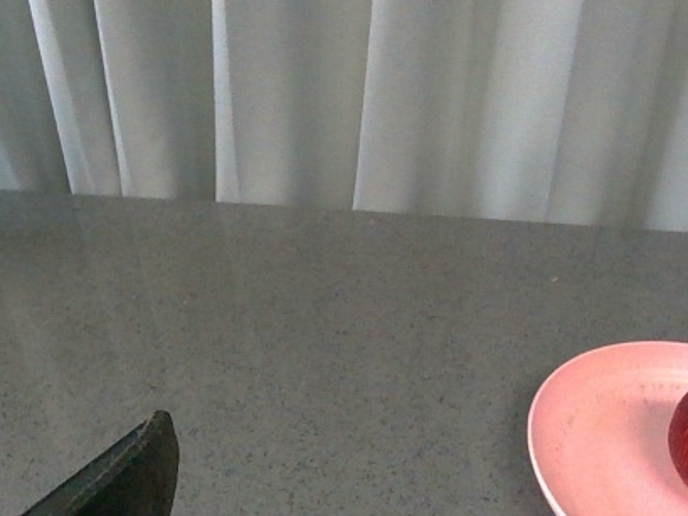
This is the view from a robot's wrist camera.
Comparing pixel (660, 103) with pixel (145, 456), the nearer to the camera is pixel (145, 456).
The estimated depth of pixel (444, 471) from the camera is 0.40 meters.
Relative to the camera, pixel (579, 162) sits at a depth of 0.67 meters.
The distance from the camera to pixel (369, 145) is 0.69 meters.
